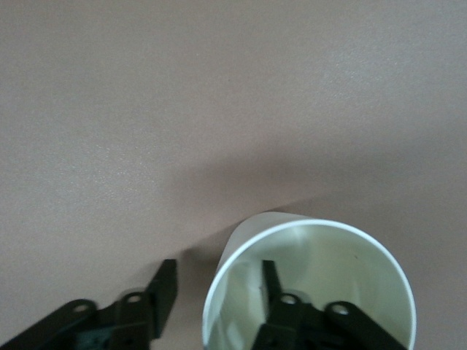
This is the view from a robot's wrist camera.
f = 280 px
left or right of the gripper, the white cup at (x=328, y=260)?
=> Right.
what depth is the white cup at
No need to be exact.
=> 17 cm.
